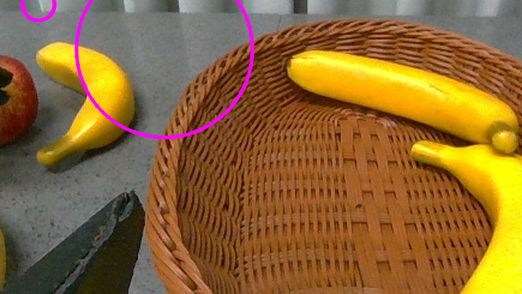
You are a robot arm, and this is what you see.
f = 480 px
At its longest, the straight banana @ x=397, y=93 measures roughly 7 inches.
